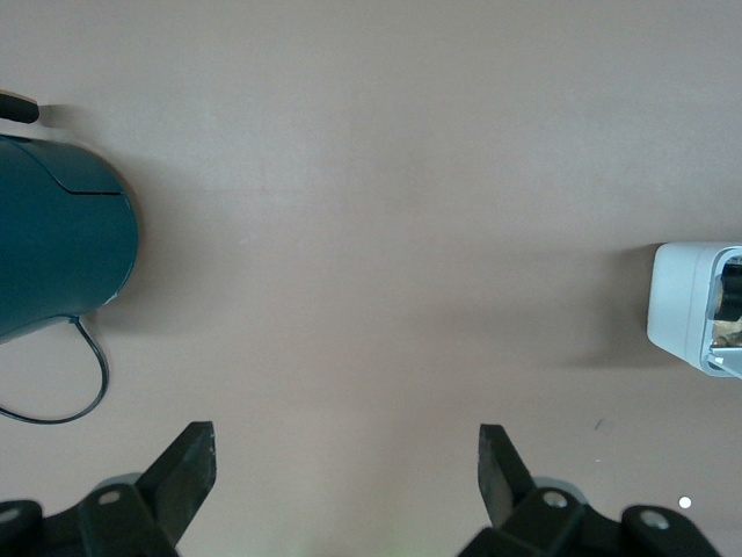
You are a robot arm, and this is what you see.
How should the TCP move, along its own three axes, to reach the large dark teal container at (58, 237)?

Left 31.0cm, up 8.3cm, forward 29.4cm

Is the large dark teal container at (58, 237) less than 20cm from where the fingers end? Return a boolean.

False

